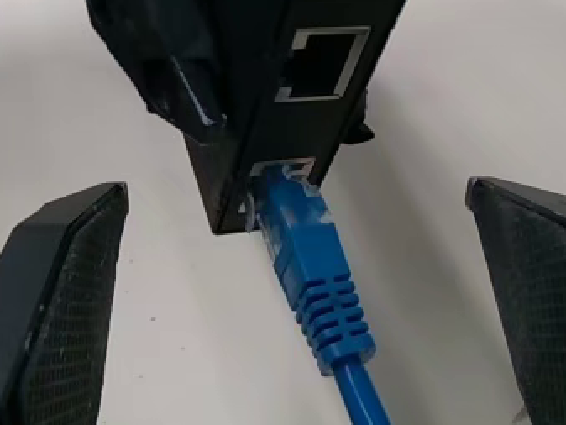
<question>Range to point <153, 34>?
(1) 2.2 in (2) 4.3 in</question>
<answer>(2)</answer>
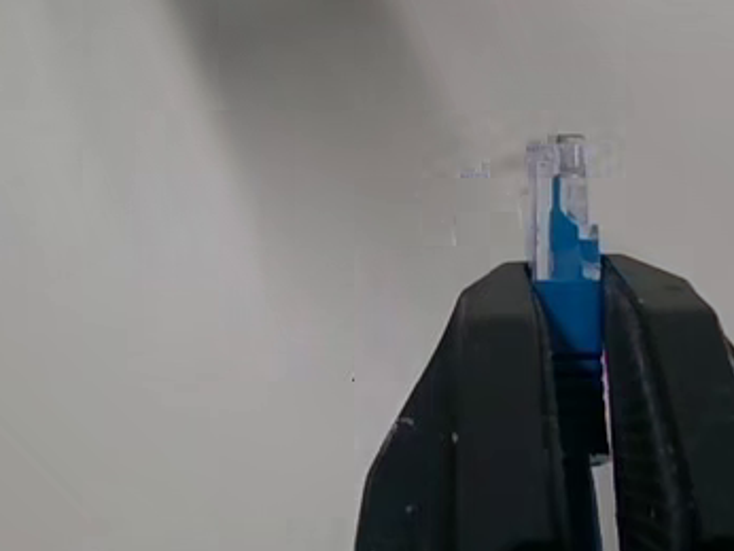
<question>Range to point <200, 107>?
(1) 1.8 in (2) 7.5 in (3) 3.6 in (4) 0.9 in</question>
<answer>(2)</answer>
